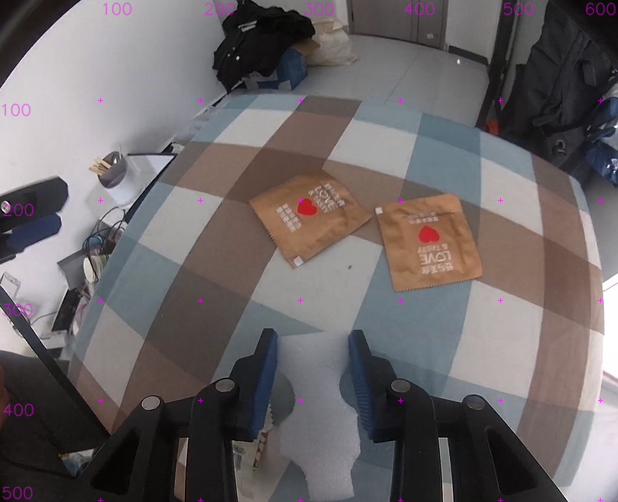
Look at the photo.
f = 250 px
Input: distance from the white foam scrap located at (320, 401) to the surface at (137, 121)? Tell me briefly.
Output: 108.8 cm or so.
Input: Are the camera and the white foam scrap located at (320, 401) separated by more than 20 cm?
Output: No
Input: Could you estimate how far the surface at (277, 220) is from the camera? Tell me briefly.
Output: Close to 17.0 cm.
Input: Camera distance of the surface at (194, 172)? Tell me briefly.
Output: 22.0 cm from the camera.
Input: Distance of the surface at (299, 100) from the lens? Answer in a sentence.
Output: I'd say 25.3 cm.
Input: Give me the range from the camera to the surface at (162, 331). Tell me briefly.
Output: 15.1 cm or so.
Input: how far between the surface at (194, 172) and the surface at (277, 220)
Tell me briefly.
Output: approx 11.5 cm
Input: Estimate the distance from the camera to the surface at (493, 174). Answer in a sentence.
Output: The depth is 17.3 cm.
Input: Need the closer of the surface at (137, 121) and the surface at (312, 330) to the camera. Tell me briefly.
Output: Closer: the surface at (312, 330)
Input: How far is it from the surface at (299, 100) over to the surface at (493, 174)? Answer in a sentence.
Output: That's roughly 21.5 cm.
